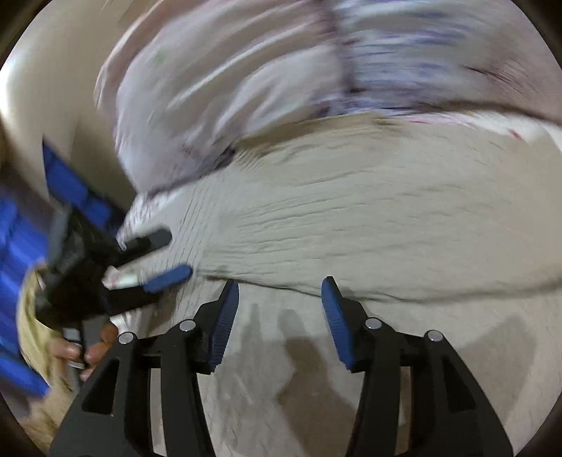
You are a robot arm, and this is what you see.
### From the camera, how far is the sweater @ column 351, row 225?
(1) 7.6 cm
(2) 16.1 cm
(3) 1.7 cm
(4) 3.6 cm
(2) 16.1 cm

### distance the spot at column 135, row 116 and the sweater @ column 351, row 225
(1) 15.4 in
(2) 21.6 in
(1) 15.4 in

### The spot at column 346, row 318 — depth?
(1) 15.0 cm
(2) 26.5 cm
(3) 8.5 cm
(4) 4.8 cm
(3) 8.5 cm

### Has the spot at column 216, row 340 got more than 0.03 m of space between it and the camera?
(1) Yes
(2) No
(1) Yes

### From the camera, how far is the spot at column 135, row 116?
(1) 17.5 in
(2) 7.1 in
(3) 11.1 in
(3) 11.1 in

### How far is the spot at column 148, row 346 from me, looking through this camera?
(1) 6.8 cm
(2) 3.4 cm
(1) 6.8 cm

